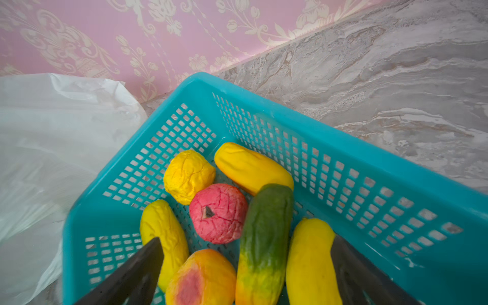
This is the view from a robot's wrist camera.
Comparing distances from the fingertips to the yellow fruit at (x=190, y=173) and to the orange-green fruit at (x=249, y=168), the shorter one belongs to the orange-green fruit.
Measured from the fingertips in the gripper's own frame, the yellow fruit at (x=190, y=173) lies 0.08 m to the left, 0.05 m down and 0.14 m forward.
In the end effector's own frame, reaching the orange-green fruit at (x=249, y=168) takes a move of 0.01 m to the right, 0.03 m down and 0.12 m forward.
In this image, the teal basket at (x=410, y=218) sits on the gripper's right.
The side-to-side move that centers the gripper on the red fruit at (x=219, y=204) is 0.03 m to the left.
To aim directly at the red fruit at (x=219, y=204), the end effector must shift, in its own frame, down.
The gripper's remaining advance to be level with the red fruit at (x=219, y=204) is 0.09 m.
